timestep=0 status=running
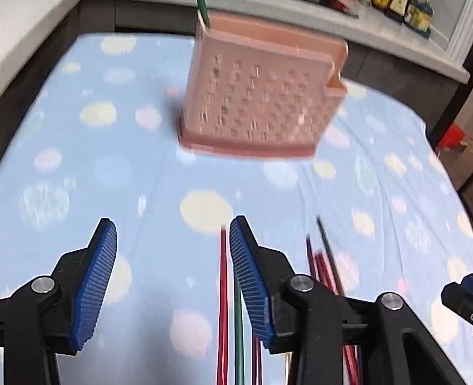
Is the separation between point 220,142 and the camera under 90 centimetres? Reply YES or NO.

YES

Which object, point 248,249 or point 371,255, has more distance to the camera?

point 371,255

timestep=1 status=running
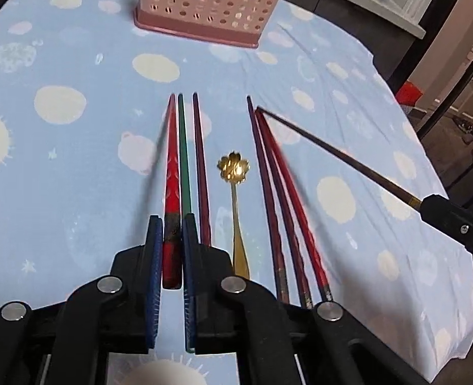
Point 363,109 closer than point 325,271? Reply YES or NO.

NO

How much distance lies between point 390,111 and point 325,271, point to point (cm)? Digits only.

36.7

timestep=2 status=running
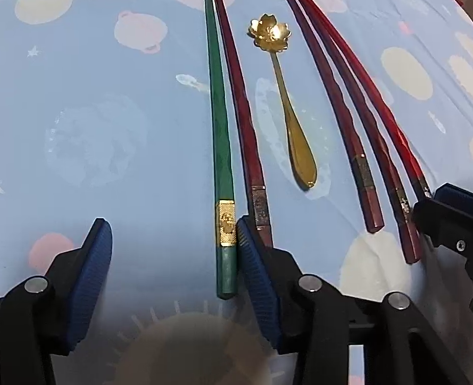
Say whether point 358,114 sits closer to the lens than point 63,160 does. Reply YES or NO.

NO

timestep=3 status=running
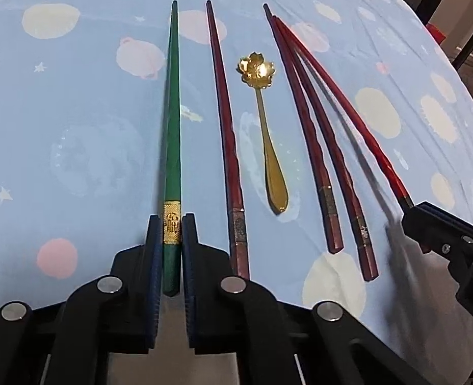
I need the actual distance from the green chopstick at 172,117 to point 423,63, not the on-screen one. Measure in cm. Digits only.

36.0

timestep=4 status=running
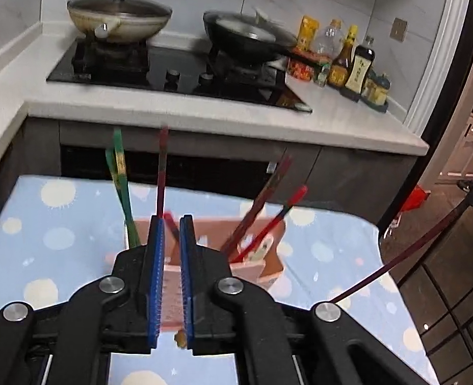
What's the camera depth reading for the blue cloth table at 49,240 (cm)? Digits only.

39.4

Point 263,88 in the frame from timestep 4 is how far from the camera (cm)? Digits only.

94.8

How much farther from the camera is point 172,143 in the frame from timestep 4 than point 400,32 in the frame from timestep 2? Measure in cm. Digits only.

51.3

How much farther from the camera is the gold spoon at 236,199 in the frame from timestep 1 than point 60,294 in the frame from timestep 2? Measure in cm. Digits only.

19.2

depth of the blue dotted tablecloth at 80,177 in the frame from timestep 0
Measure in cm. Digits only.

28.7

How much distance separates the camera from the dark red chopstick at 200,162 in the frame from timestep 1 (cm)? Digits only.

26.7

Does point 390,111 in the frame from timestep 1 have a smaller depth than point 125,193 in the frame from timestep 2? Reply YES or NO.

NO

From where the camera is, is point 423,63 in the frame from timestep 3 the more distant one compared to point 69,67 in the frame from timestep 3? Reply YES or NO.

YES

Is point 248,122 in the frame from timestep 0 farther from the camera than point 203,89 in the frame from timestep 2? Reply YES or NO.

YES

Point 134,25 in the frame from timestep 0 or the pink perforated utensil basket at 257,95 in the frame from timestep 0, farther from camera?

point 134,25 in the frame from timestep 0

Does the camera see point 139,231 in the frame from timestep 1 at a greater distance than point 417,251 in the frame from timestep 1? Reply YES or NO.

NO

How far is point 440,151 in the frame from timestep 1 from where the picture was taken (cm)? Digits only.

226.2

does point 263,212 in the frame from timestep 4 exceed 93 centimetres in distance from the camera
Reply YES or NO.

NO

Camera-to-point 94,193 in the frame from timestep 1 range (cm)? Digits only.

21.4

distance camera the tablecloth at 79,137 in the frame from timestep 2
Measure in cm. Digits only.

13.4

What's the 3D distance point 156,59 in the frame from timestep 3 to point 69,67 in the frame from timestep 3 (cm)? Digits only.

6.0

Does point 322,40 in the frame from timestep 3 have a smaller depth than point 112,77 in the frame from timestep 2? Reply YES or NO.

NO

